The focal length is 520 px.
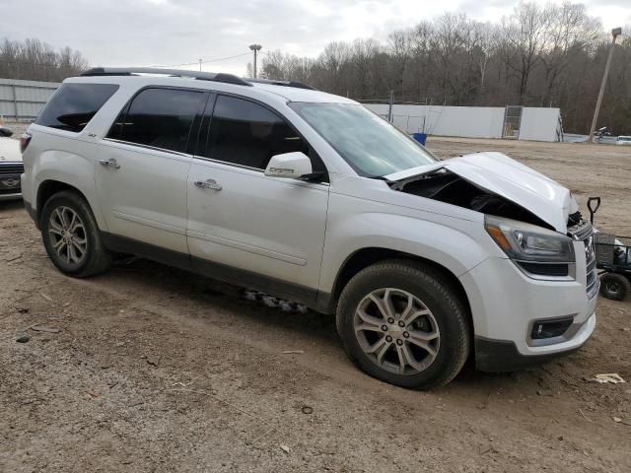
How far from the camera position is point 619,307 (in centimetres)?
494

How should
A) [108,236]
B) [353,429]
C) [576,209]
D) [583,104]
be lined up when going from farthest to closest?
[583,104]
[108,236]
[576,209]
[353,429]

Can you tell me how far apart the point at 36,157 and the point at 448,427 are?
4372 millimetres

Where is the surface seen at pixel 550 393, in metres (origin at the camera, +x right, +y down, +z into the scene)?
(1.54, 1.03, 3.41)

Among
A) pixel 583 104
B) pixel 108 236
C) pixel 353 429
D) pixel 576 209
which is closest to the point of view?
pixel 353 429

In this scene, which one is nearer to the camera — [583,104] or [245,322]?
[245,322]

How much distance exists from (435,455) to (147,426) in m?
1.54

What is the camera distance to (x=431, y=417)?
120 inches

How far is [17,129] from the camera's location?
78.2 feet

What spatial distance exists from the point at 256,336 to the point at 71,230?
219 centimetres

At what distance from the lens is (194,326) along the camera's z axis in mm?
4117

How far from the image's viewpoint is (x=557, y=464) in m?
2.68

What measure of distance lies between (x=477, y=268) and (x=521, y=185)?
2.67 feet

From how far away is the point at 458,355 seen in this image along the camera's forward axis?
310cm

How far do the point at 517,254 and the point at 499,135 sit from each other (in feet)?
169

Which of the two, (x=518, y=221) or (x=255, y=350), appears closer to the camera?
(x=518, y=221)

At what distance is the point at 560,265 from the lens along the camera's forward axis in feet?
9.91

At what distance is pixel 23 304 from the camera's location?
173 inches

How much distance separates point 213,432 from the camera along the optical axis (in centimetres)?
280

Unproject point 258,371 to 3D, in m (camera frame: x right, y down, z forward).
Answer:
(-0.38, 0.90, 3.47)

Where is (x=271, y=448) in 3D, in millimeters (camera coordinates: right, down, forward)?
(-226, 1096, 2691)

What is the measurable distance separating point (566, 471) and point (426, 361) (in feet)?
3.04

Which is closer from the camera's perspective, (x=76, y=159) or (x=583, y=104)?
(x=76, y=159)
